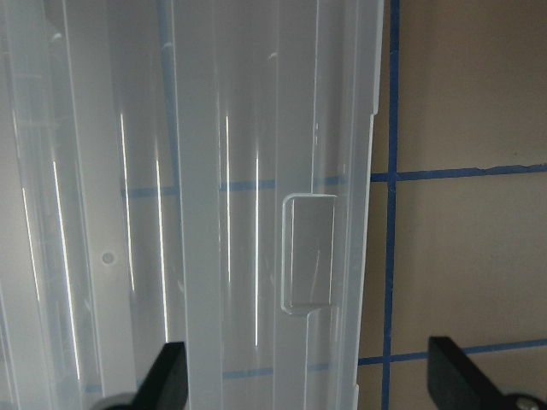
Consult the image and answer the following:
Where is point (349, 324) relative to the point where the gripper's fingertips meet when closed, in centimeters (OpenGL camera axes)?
(5.4, -4.8, -19.2)

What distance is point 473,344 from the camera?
1.720 feet

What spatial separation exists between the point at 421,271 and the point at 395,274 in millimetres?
34

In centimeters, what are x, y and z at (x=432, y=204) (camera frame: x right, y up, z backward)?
(18.7, 0.1, -47.4)

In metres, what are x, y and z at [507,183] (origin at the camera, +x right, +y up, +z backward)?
(0.278, 0.026, -0.477)

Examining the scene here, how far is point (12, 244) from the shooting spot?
1.309 ft

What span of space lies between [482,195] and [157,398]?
1.531 feet

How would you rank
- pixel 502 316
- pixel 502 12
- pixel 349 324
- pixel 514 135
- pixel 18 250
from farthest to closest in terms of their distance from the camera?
pixel 502 316, pixel 514 135, pixel 502 12, pixel 18 250, pixel 349 324

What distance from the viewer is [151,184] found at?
43.7cm

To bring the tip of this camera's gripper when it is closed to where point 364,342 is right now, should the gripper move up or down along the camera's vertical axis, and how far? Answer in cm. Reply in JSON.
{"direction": "down", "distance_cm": 11.9}

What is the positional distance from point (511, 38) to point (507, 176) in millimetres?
155

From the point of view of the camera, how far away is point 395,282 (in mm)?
493

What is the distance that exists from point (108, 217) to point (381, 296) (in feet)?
1.095

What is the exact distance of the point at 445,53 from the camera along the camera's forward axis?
43.5cm

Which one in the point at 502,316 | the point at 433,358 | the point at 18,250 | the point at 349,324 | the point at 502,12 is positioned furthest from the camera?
the point at 502,316

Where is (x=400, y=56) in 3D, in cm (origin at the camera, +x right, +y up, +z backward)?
(13.6, 16.1, -43.2)

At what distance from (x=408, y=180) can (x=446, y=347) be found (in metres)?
0.352

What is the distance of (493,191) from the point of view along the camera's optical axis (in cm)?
47.7

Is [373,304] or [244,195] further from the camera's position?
[373,304]

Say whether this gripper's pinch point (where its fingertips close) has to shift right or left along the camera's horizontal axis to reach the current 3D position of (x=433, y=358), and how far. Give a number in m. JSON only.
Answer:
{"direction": "right", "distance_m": 0.044}

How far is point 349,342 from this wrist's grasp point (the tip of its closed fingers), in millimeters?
227

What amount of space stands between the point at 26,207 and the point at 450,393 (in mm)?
407

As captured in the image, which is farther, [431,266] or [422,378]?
[422,378]

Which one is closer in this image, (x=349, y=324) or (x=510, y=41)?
(x=349, y=324)

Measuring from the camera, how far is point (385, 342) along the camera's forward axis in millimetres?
511

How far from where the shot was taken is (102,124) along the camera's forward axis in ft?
1.309

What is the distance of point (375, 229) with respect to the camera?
47.5cm
